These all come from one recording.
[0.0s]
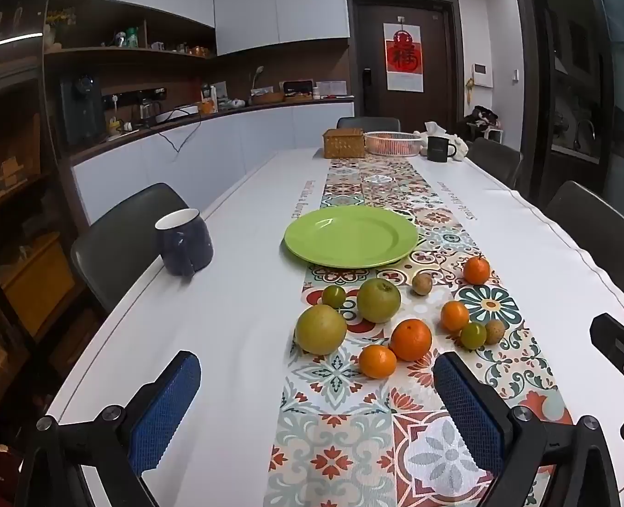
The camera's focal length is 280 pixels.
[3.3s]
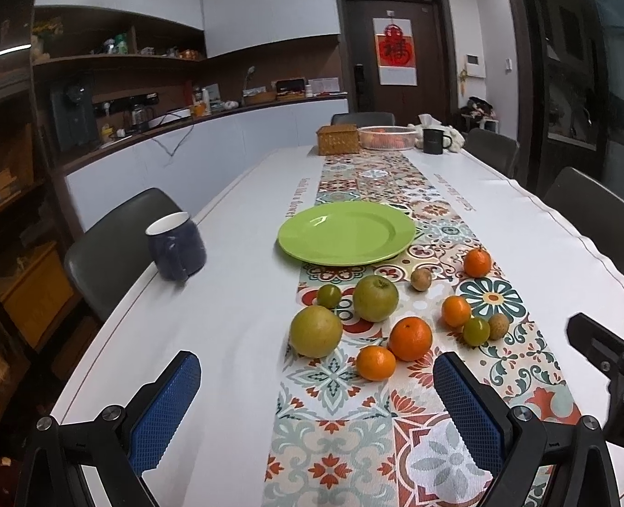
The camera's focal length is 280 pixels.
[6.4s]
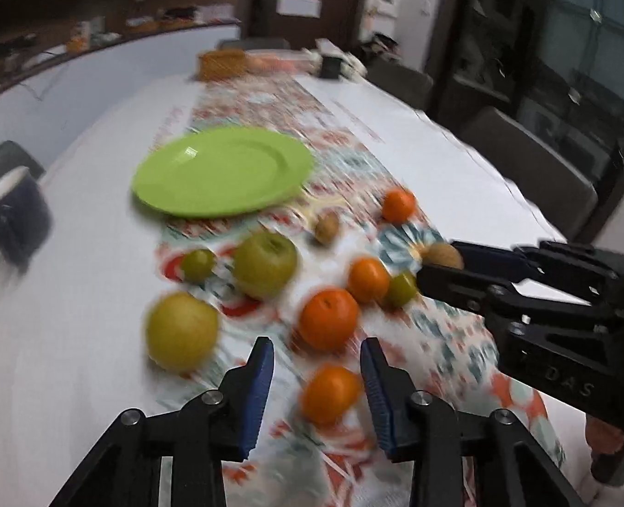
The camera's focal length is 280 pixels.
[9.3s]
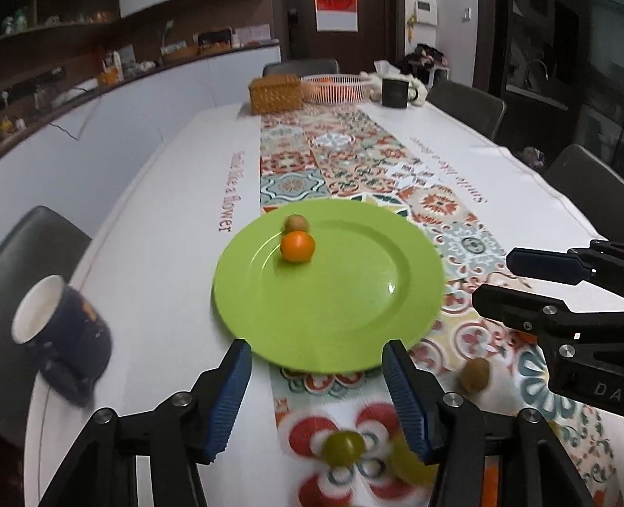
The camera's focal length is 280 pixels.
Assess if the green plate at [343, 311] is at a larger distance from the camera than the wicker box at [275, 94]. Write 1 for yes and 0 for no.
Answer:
0
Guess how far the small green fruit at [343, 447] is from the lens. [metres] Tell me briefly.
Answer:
Its depth is about 0.142 meters.
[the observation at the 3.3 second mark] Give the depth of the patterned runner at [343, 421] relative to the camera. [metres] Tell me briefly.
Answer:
It's roughly 0.201 meters from the lens.
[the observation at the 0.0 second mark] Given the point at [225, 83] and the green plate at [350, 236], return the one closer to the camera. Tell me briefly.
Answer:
the green plate at [350, 236]
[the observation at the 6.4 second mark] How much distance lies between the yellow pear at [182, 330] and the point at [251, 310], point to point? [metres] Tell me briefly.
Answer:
Estimated: 0.068 meters.
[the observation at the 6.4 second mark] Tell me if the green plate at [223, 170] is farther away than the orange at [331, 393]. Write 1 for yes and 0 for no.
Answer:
1
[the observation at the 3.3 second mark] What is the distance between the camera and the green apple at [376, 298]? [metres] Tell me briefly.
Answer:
Roughly 0.273 meters from the viewpoint.
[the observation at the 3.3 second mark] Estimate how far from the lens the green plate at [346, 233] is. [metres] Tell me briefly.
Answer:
The green plate at [346, 233] sits about 0.466 meters away.
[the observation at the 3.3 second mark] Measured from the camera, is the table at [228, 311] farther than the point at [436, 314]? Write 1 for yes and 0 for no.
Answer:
1
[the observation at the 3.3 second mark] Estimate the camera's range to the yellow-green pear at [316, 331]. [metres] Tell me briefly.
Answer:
Its depth is about 0.243 meters.
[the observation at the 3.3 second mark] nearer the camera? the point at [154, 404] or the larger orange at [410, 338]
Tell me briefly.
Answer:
The point at [154, 404], it seems.
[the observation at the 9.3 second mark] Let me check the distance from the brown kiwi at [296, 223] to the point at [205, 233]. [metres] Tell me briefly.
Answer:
Close to 0.132 meters.
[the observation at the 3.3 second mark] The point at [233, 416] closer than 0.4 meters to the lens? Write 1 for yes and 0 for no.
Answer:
1
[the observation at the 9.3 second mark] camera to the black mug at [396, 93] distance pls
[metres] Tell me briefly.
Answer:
Approximately 0.755 meters.
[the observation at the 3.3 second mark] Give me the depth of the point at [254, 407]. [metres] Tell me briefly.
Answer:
Approximately 0.221 meters.
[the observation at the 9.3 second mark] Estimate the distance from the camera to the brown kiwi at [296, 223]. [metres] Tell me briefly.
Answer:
The depth is 0.297 meters.
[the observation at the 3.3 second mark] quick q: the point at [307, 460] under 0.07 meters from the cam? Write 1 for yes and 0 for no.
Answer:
0
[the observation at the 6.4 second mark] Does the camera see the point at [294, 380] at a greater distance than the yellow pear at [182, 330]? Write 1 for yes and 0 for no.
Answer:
1
